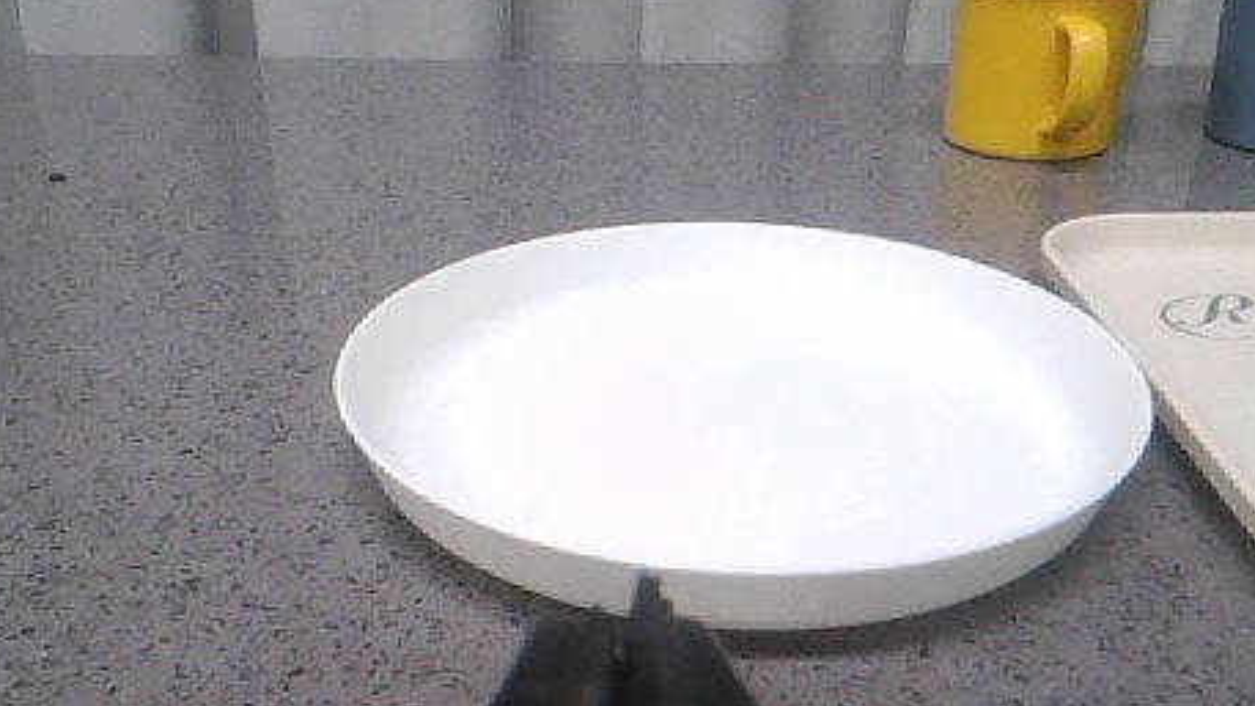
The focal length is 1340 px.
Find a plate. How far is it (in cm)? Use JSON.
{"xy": [808, 427], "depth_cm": 32.5}
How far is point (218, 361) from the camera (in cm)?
36.3
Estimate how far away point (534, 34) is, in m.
0.71
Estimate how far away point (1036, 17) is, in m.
0.51
